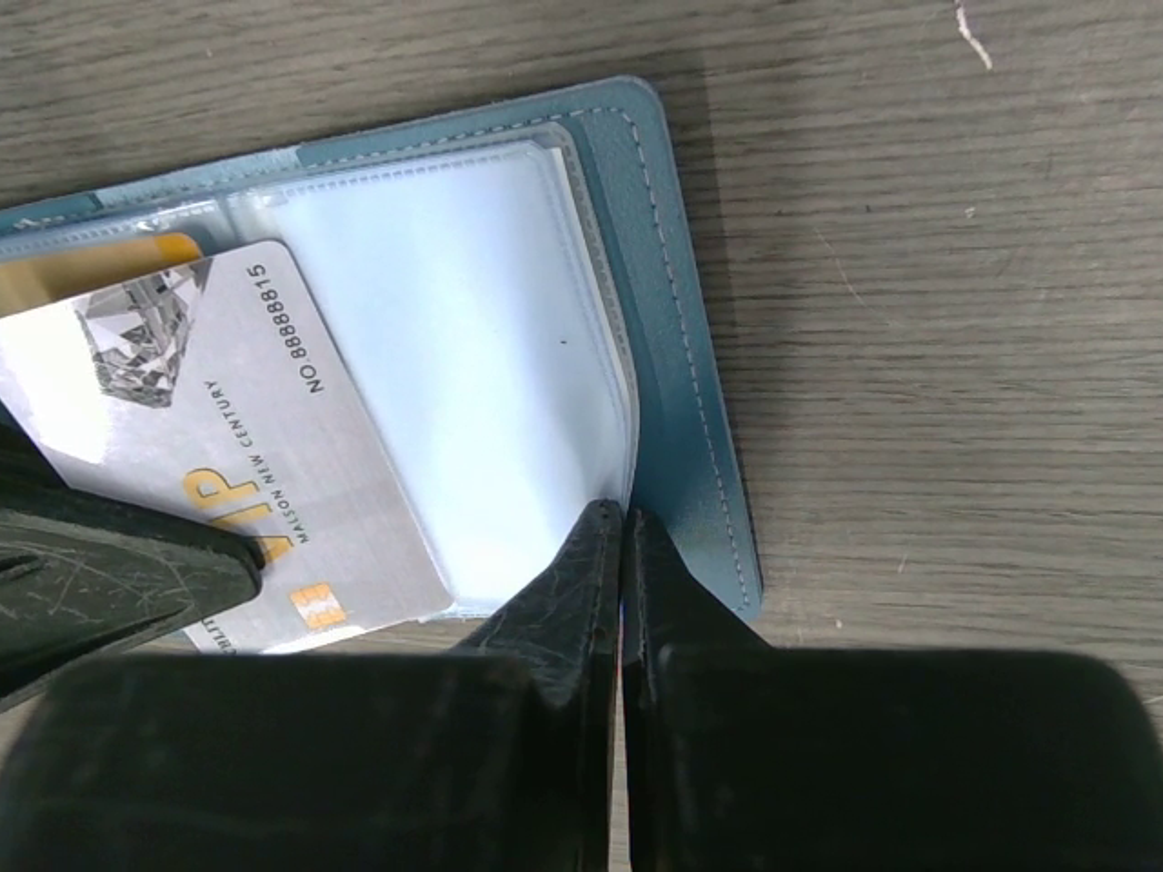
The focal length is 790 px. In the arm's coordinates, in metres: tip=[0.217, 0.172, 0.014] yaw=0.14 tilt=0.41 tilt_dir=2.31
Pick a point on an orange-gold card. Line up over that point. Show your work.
Orange-gold card: pixel (9, 286)
Going straight down, the gripper lands at: (630, 510)
Offset right in the image: about -0.111 m
Offset up in the image: about 0.043 m
Image right, in the arm's axes = (cos(yaw), sin(yaw)) = (cos(0.14), sin(0.14)) = (0.990, 0.140)
Image up, in the arm's axes = (-sin(yaw), cos(yaw)) = (-0.140, 0.990)
Move = offset right * image right + offset up * image up = -0.111 * (0.990, 0.140) + 0.043 * (-0.140, 0.990) = (-0.116, 0.027) m
New position = tip + move = (0.217, 0.172) + (-0.116, 0.027) = (0.101, 0.199) m
Length of the move = sqrt((-0.116)^2 + 0.027^2) = 0.119 m
Lined up before moving (within 0.02 m)? 0.119 >= 0.02, so no
